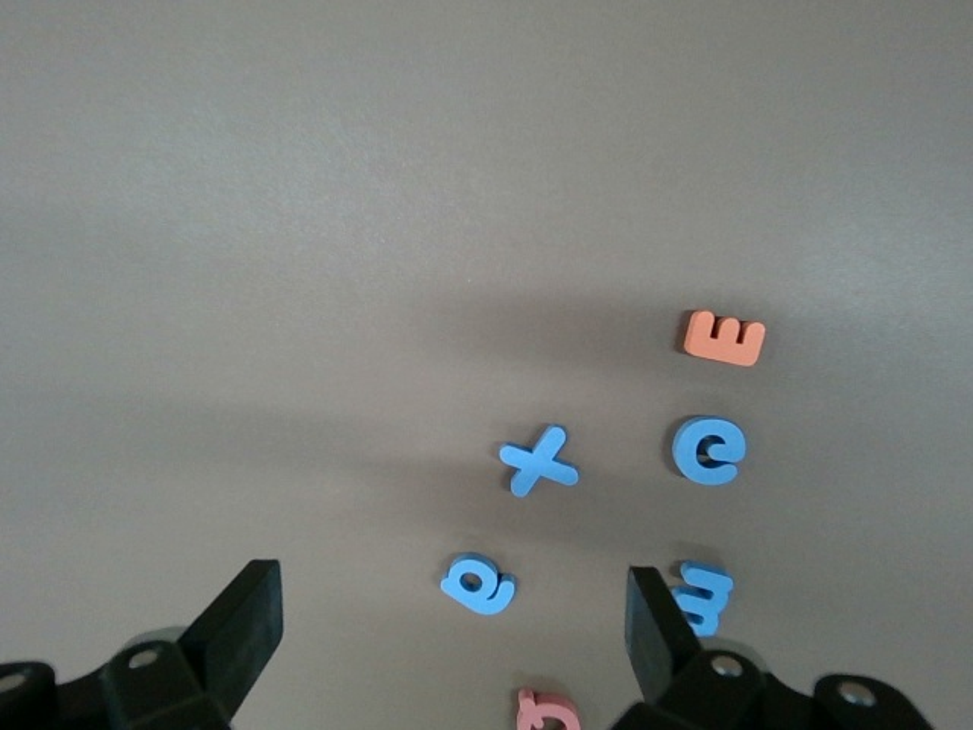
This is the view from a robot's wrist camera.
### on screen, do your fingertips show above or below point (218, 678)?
In the camera image, the fingertips are above point (218, 678).

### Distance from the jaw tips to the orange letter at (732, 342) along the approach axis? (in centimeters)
That'd be 10.4 cm.

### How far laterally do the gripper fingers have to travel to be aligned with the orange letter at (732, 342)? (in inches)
Looks like 4.6 in to the right.

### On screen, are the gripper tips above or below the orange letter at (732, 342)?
In the frame, the gripper tips are below the orange letter at (732, 342).

